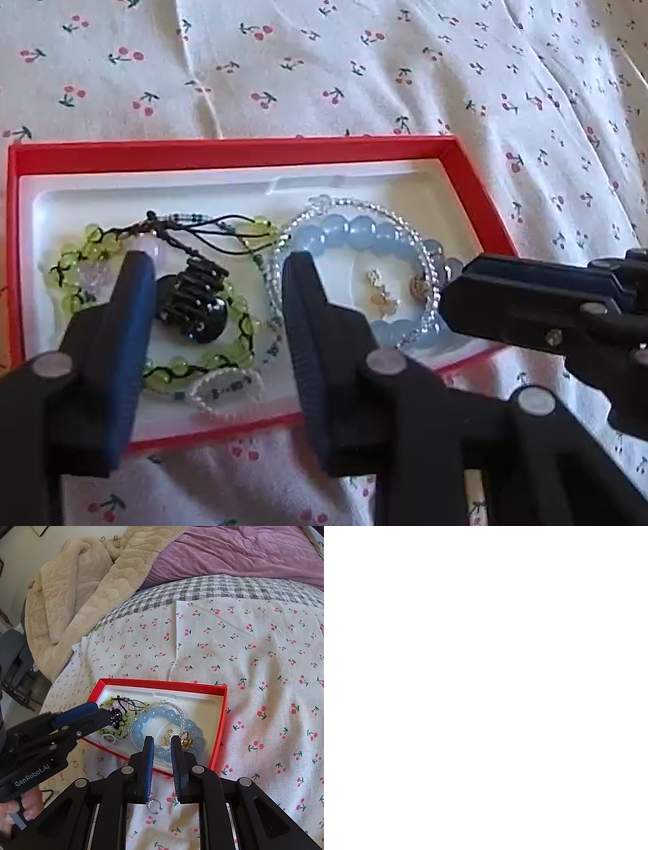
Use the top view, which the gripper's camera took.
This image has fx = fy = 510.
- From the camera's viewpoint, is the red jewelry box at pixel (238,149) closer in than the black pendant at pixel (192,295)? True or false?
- False.
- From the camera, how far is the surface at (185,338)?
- The camera is 145 millimetres from the surface at (185,338).
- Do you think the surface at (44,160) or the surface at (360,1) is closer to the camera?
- The surface at (44,160), I think.
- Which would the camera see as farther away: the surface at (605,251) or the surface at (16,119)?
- That's the surface at (605,251).
